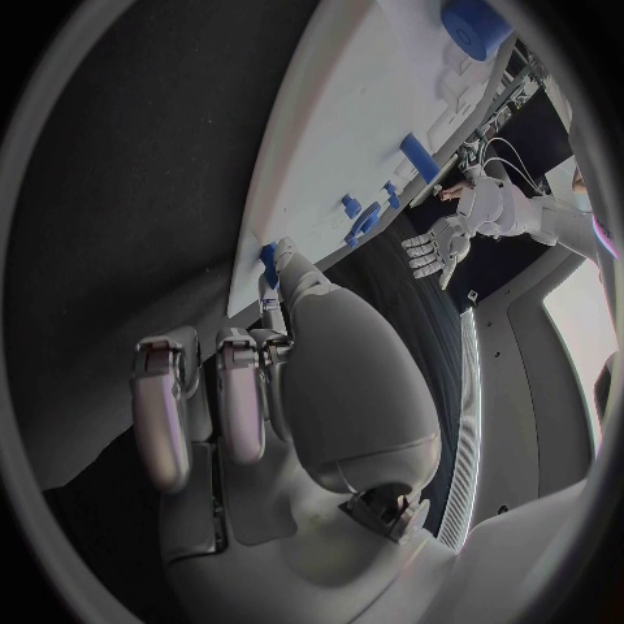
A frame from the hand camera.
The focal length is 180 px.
As far as I can tell, point (x=410, y=159) is 11.2 cm from the camera.
The scene depth at point (x=425, y=359) is 113.4 cm.
The real-world distance between point (x=417, y=319) and point (x=425, y=359) is approximately 27.4 cm.
